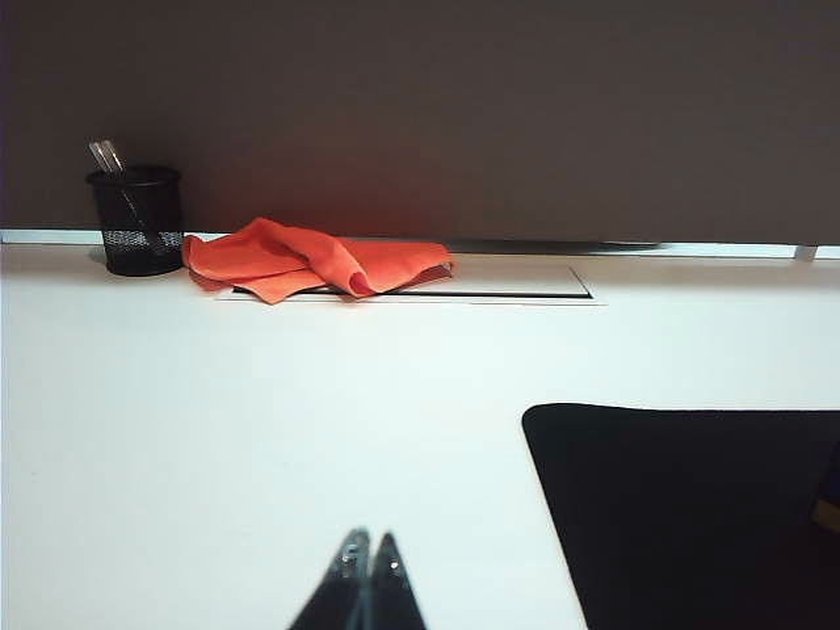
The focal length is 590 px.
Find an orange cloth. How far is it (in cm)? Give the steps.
Position in the image: (316, 257)
Edges: (183, 248), (422, 283)
Apparent size = sqrt((422 - 183)^2 + (283 - 248)^2) = 242 px
Actual size: about 26.4 cm
Distance = focal length * actual size / apparent size = 590 * 26.4 / 242 = 64.4 cm
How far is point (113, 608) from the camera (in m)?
0.276
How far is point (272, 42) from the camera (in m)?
0.616
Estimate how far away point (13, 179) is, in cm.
67.1
